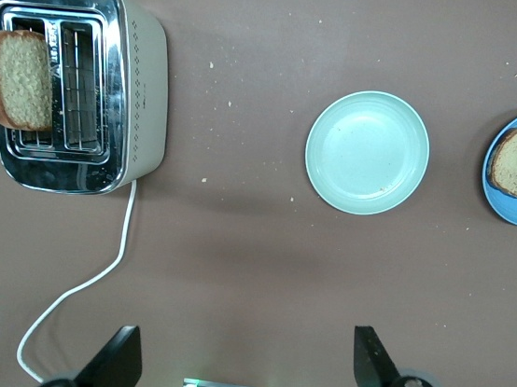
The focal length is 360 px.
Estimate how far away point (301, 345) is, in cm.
68.0
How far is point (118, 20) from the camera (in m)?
0.389
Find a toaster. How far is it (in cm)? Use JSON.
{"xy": [104, 142], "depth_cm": 41.7}
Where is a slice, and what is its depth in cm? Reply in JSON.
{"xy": [14, 57], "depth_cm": 37.3}
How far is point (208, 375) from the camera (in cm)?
69.7
